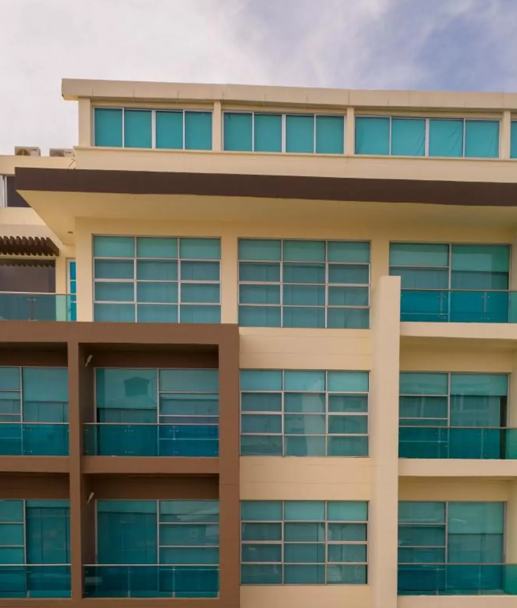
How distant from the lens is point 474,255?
13240mm

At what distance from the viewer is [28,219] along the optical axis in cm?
1741

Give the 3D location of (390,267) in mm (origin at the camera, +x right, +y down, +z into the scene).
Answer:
(3294, -927, 13293)

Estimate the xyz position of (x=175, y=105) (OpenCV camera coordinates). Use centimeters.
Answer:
(-198, -494, 1380)

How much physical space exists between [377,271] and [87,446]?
7.79 m

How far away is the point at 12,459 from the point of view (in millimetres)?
12710

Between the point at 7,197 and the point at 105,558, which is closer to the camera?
the point at 105,558

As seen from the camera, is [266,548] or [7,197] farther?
[7,197]

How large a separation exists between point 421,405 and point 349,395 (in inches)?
72.2

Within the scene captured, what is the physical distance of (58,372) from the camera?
1368cm

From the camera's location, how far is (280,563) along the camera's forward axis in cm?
1309

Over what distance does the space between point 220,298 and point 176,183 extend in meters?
2.93

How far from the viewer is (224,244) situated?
44.3ft

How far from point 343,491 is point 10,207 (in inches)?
515

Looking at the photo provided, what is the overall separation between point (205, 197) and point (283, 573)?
8938 mm

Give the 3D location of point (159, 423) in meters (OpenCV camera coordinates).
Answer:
(-2.23, 2.74, 13.04)

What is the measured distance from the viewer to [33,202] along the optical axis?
12822mm

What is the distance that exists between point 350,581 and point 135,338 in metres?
7.59

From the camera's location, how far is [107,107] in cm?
1395

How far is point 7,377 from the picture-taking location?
1375cm

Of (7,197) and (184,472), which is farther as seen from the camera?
(7,197)
